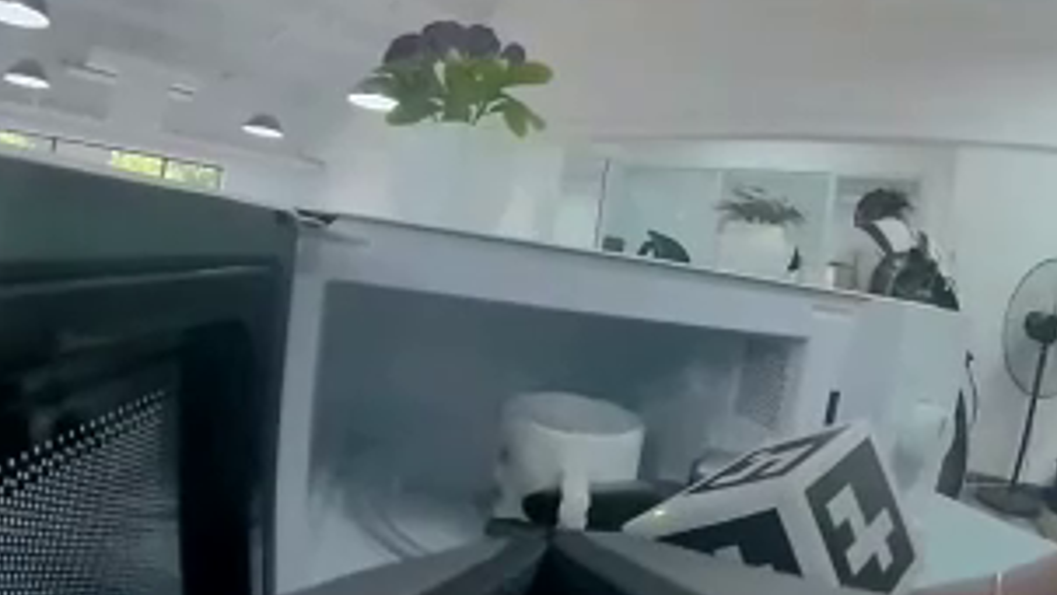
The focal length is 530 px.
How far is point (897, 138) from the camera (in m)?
3.12
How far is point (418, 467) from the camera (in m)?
0.43
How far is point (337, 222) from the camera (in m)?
0.23
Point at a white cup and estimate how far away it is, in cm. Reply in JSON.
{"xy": [558, 439], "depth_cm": 31.7}
